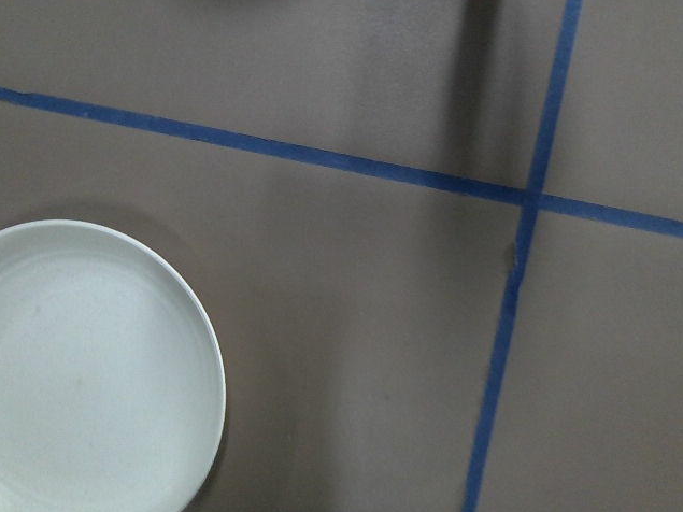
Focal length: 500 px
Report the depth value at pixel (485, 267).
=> Pixel (485, 267) appears at a camera distance of 0.309m.
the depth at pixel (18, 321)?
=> Along the camera's viewing axis, pixel (18, 321) is 0.319m out.
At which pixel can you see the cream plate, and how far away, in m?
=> (95, 364), 0.319m
